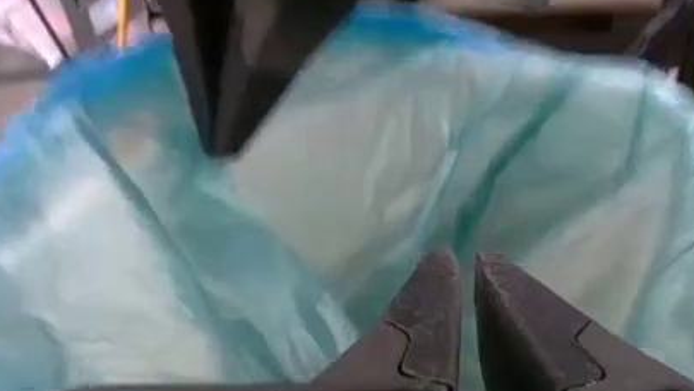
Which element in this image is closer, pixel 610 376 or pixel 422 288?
pixel 610 376

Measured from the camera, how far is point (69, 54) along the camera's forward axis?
2.348 meters

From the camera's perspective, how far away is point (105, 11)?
2.445 meters

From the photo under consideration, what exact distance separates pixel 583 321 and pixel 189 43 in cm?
15.4

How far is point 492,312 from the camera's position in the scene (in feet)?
0.277

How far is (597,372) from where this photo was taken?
5.8cm

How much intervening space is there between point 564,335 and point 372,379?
0.085 feet

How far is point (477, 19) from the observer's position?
2.580ft

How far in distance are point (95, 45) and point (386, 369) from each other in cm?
256.9

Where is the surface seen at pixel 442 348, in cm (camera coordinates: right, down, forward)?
(1.2, 1.8, 6.6)

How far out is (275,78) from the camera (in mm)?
184

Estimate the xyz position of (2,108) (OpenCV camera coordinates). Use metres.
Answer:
(-1.640, -0.420, 2.892)

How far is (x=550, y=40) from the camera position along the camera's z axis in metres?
0.791

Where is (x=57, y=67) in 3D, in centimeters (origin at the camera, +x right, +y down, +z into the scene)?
(-114.7, -51.4, 237.6)

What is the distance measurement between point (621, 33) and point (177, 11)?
76.8cm

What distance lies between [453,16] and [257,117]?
665mm

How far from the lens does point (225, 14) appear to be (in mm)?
185

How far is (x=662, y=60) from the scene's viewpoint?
0.494 meters

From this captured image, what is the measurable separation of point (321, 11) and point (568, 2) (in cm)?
69.3
